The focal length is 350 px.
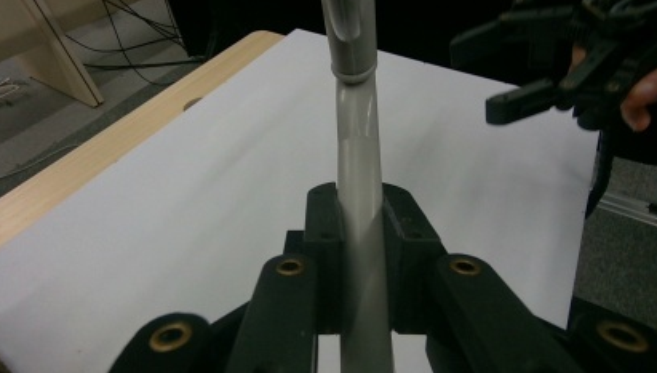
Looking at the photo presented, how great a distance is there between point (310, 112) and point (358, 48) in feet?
1.239

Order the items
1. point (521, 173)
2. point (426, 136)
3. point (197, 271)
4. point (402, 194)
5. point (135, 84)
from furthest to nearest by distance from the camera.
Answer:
1. point (135, 84)
2. point (426, 136)
3. point (521, 173)
4. point (197, 271)
5. point (402, 194)

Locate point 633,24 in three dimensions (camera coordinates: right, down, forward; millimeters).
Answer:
(189, -100, 215)

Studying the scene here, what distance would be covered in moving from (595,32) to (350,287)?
0.259m

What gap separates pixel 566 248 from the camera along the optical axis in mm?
333

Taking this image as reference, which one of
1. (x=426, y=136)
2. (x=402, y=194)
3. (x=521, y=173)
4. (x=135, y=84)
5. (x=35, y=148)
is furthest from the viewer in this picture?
(x=135, y=84)

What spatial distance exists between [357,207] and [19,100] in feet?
6.882

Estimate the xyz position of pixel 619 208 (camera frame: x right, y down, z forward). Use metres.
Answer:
(0.939, 0.072, 1.113)

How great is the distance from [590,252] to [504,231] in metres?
0.915

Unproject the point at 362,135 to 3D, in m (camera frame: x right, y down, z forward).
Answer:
(0.011, -0.016, 0.110)

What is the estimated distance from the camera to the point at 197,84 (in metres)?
0.557

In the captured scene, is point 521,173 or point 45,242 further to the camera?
point 521,173

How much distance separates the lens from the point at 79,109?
60.09 inches

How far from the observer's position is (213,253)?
335 mm

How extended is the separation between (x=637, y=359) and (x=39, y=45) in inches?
68.93

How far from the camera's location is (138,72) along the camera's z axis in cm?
170.2

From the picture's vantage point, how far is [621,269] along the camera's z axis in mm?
982

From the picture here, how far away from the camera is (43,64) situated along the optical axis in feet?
4.856

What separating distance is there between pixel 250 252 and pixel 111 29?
2.195 meters

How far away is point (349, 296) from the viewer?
0.085 m

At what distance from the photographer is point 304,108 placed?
1.577 ft

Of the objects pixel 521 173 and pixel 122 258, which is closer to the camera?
pixel 122 258

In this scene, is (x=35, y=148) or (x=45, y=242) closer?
(x=45, y=242)
